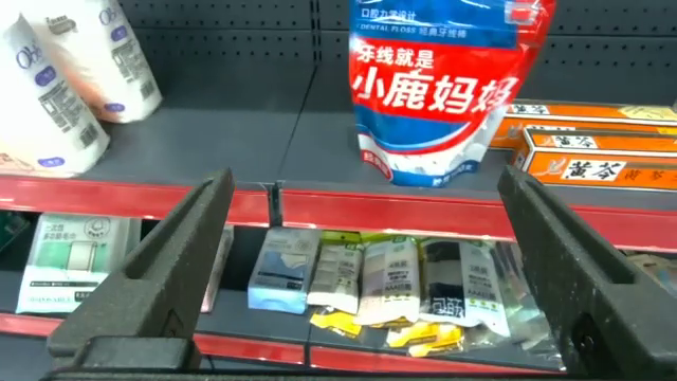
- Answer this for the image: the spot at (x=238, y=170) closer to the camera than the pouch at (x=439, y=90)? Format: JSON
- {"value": false}
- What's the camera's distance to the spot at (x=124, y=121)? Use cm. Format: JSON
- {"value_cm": 44.2}
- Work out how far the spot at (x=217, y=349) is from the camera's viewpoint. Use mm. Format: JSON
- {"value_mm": 655}
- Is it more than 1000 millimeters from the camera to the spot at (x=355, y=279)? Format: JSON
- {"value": false}
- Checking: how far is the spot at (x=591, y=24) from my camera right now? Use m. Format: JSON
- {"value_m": 0.477}
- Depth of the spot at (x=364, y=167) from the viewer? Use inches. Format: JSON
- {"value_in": 14.2}
